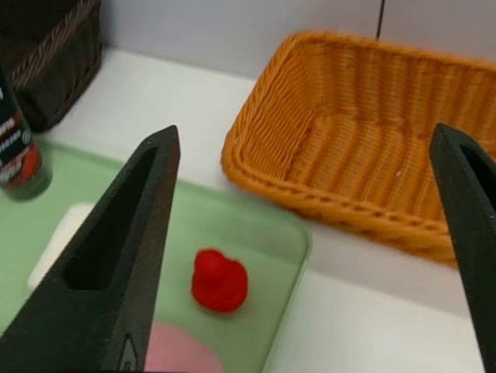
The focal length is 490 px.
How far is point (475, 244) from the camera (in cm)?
10.3
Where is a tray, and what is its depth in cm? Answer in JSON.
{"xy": [225, 220], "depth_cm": 45.0}
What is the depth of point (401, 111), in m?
0.486
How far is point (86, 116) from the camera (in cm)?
55.4
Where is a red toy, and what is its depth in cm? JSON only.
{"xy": [218, 280], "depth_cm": 37.3}
